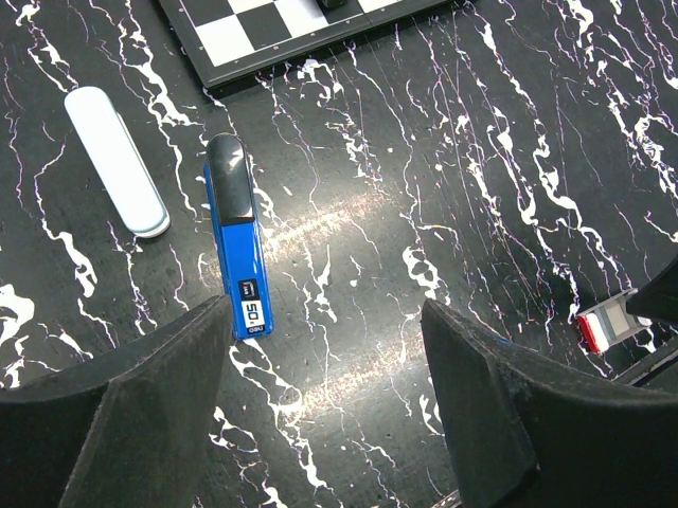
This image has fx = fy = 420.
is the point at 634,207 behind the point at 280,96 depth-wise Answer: Yes.
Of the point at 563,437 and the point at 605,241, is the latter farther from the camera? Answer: Yes.
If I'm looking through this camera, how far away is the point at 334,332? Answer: I'd estimate 343mm.
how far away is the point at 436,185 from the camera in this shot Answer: Close to 382mm.
